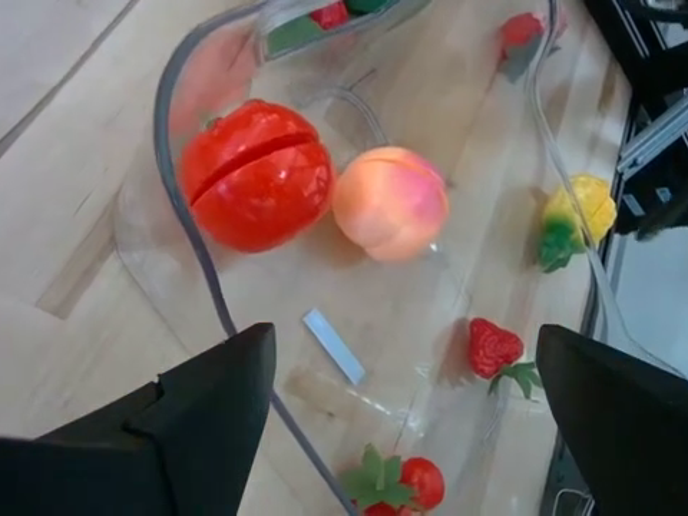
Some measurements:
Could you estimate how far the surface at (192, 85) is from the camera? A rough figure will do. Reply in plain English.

The surface at (192, 85) sits about 8 inches away.

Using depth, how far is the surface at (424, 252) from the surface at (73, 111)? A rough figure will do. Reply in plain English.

roughly 7 inches

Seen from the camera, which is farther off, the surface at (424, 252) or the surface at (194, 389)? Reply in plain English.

the surface at (424, 252)

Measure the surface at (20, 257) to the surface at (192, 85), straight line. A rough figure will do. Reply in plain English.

~4 inches

